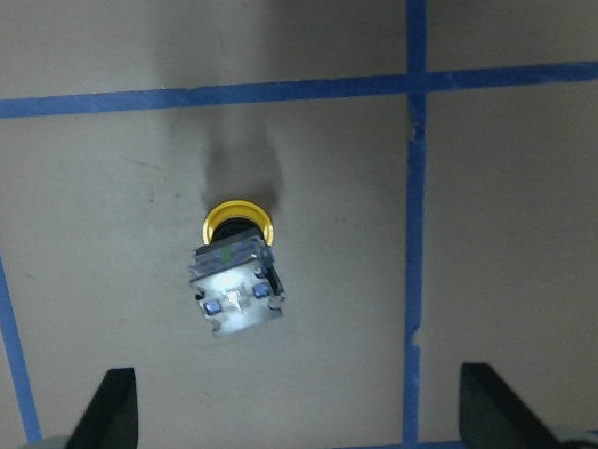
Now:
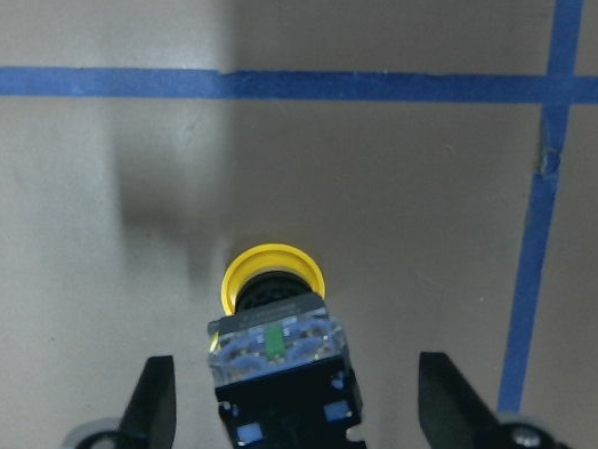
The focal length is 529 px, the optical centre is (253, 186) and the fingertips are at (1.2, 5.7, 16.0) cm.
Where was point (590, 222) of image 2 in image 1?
[451, 171]
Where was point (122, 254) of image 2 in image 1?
[135, 214]
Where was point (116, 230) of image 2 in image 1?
[130, 198]
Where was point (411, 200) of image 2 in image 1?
[325, 164]
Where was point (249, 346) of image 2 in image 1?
[212, 259]
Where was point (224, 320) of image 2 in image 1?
[200, 248]
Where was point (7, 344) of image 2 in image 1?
[65, 280]
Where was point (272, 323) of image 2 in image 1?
[226, 246]
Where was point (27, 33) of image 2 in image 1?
[60, 74]
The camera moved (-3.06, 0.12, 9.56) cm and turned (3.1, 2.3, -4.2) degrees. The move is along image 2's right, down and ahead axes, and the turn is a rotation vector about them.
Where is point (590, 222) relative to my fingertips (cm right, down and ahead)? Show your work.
In image 1: (451, 171)
Lens distortion: small
Without the rotation = (451, 171) rotated by (-3.1, -2.3, 4.2) degrees = (427, 213)
Disparity in x = 427 - 590 = -163 px
Pixels from centre = 427 - 253 = 174 px
Depth = (focal length · move right - pixels from centre · move ahead) / disparity = (529 · (-3.06) - 174 · 9.56) / (-163) = (-1618.74 - 1663.44) / (-163) = -3282.18 / (-163) = 20.1 cm
Right of the camera = (x - centre x) · depth / focal length = (590 - 253) · 20.1 / 529 = 12.8 cm
Down from the camera = (y - centre y) · depth / focal length = (222 - 186) · 20.1 / 529 = 1.4 cm
Offset = (right, down, depth) - fingertips = (12.8, 1.4, 20.1) - (1.2, 5.7, 16.0) = (11.6, -4.3, 4.1) cm
Between the fingers? no
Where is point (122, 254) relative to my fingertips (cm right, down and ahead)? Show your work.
In image 1: (135, 214)
Lens distortion: small
Without the rotation = (135, 214) rotated by (-3.1, -2.3, 4.2) degrees = (109, 234)
Disparity in y = 234 - 254 = -20 px
Pixels from centre = 234 - 186 = 48 px
Depth = (focal length · move down - pixels from centre · move ahead) / disparity = (529 · 0.12 - 48 · 9.56) / (-20) = (63.48 - 458.88) / (-20) = -395.4 / (-20) = 19.8 cm
Right of the camera = (x - centre x) · depth / focal length = (122 - 253) · 19.8 / 529 = -4.9 cm
Down from the camera = (y - centre y) · depth / focal length = (254 - 186) · 19.8 / 529 = 2.5 cm
Offset = (right, down, depth) - fingertips = (-4.9, 2.5, 19.8) - (1.2, 5.7, 16.0) = (-6.1, -3.2, 3.8) cm
Between the fingers? no
